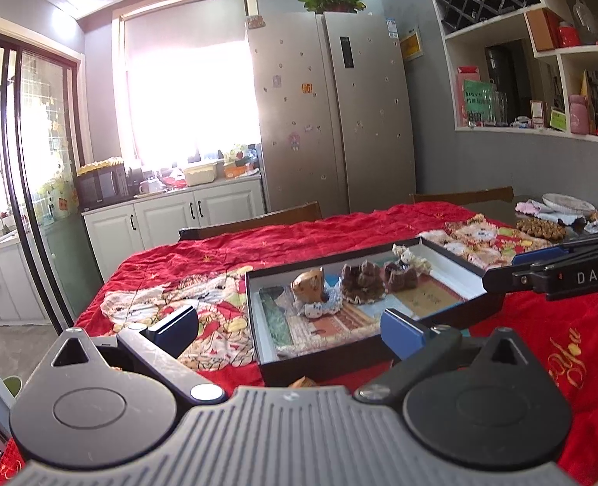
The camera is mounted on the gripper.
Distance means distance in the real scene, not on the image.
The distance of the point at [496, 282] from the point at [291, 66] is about 5.0 ft.
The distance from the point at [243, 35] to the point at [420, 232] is 7.3 ft.
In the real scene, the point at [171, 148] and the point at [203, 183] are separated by 1.8 ft, point to point.
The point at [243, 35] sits 6.2 ft from the camera.
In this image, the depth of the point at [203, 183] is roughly 6.3 ft.
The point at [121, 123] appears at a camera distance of 6.2 ft.
